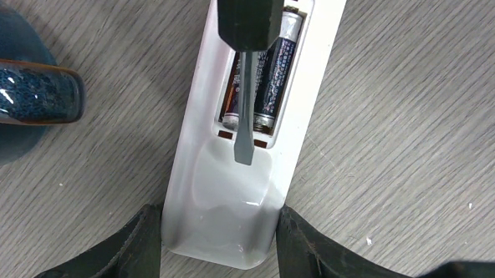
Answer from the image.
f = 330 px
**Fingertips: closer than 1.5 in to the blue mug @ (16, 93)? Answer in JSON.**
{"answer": false}

